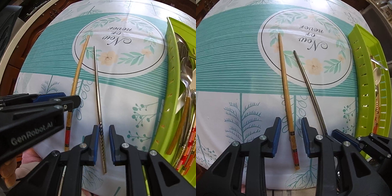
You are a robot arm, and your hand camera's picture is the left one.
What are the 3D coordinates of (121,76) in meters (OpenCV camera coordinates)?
(0.036, -0.034, 0.137)

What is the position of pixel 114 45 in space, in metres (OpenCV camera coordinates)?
(0.028, -0.099, 0.152)

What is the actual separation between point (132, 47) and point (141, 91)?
0.276 feet

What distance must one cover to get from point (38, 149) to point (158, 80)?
0.28 meters

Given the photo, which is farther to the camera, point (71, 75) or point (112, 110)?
point (71, 75)

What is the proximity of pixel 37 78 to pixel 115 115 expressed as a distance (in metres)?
0.21

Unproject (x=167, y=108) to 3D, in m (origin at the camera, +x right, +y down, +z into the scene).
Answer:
(0.083, 0.012, 0.087)

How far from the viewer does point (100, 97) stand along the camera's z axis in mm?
140

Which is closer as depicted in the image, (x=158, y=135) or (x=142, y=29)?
(x=158, y=135)

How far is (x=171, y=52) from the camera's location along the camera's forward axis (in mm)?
96

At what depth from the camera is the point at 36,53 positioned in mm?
235

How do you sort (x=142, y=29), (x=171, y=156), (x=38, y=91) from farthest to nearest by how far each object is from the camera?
(x=38, y=91) > (x=142, y=29) > (x=171, y=156)

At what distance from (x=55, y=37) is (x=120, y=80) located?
25.0cm

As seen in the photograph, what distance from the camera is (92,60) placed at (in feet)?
0.52

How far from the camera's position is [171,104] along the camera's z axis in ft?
0.25

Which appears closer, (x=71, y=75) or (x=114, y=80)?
(x=114, y=80)

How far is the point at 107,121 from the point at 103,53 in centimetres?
11.8

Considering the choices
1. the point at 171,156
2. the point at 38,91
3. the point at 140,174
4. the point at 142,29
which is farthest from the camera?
the point at 38,91

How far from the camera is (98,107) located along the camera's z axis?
5.33 inches

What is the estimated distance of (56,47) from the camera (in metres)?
0.20

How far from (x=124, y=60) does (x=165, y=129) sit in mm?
120

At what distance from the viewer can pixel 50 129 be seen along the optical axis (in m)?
0.06

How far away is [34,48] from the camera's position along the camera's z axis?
25.0 cm
